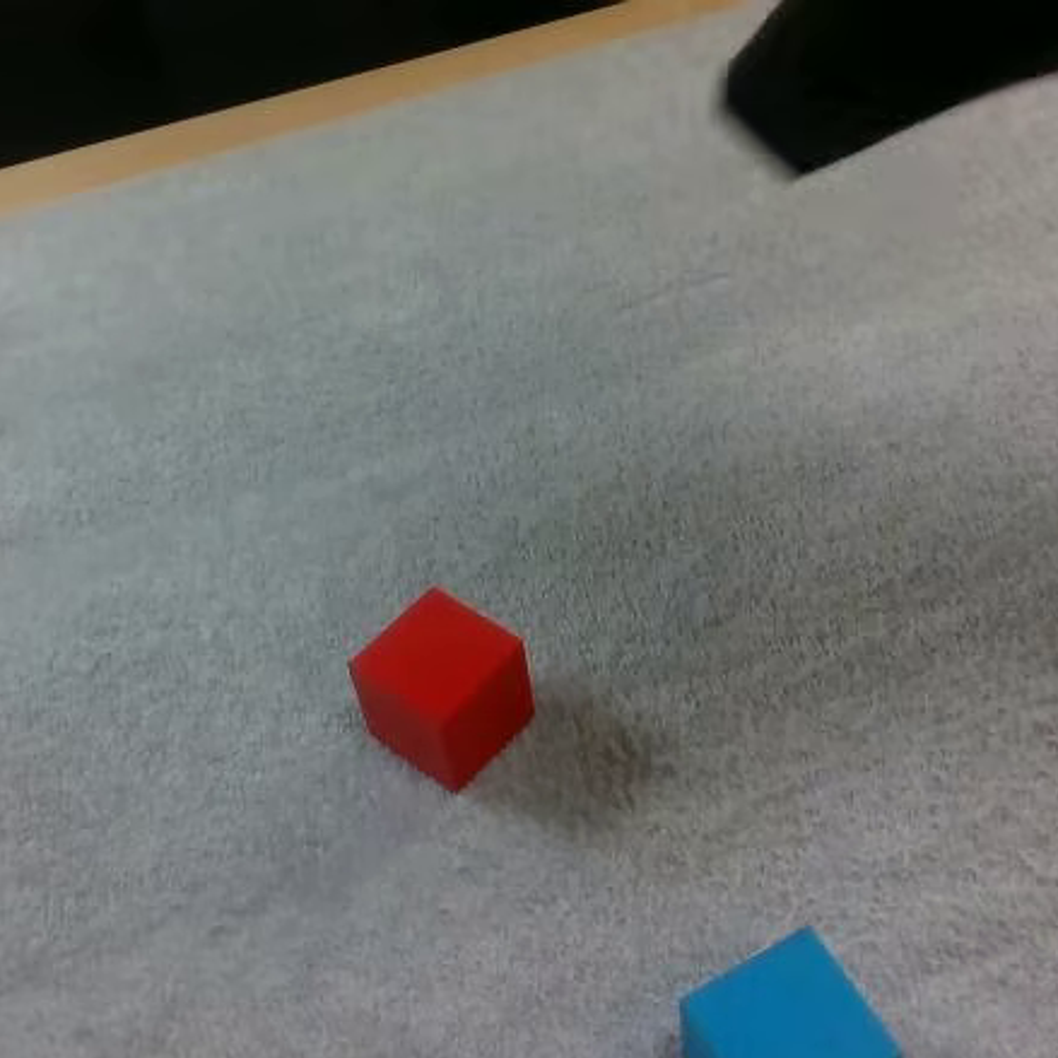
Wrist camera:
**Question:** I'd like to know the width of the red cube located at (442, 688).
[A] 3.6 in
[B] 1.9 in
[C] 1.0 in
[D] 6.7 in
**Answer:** [B]

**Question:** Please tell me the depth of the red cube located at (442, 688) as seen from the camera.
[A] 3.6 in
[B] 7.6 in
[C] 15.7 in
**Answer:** [C]

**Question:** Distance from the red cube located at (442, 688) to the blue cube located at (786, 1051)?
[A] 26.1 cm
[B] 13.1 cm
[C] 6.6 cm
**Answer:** [B]

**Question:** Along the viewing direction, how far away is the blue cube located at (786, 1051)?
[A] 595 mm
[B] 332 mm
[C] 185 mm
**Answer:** [B]

